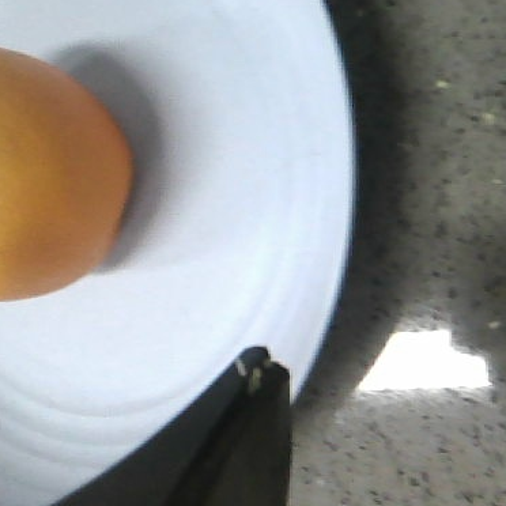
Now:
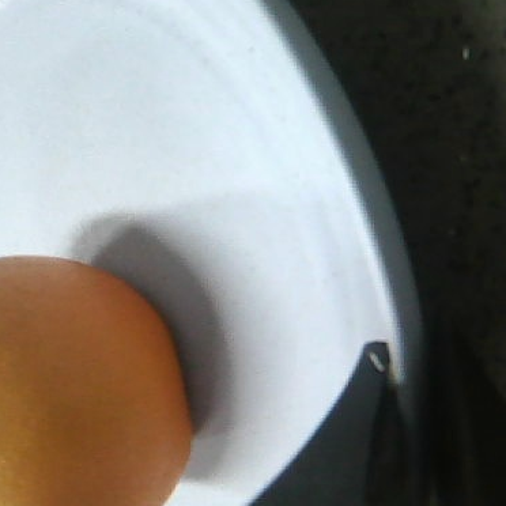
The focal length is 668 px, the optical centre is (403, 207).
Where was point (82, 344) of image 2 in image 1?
[56, 192]
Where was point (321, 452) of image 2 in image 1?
on the gripper
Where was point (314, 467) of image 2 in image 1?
on the gripper
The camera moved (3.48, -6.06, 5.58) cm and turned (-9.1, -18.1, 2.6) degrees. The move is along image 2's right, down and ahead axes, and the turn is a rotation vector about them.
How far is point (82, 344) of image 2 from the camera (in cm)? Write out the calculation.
In image 1: (56, 192)
Lens distortion: small
Corrected for the turn = (56, 192) rotated by (9.1, 18.1, -2.6) degrees = (288, 101)
Disparity in y = 101 - 344 = -243 px
Pixels from centre = 101 - 207 = -106 px
Depth = (focal length * move down - pixels from centre * move ahead) / disparity = (668 * (-6.06) - (-106) * 5.58) / (-243) = (-4048.08 - (-591.48)) / (-243) = -3456.6 / (-243) = 14.2 cm
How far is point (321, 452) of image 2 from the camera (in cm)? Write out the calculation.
In image 1: it moves with the camera, so can't triangulate
Depth by eye ~ 7.9 cm
